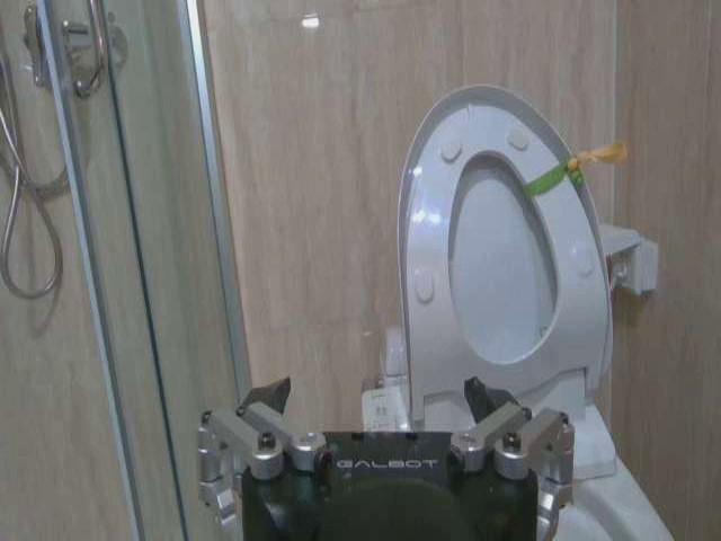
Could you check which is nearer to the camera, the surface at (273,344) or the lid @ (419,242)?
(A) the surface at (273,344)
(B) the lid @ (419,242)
(B)
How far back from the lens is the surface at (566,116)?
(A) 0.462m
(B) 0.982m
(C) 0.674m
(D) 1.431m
(B)
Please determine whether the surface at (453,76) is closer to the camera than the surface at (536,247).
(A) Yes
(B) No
(B)
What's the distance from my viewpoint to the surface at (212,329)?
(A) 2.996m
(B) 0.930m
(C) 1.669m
(B)
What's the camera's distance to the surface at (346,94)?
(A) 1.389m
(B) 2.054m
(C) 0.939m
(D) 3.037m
(C)
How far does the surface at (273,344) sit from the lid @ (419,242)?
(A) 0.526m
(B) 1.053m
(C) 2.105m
(A)
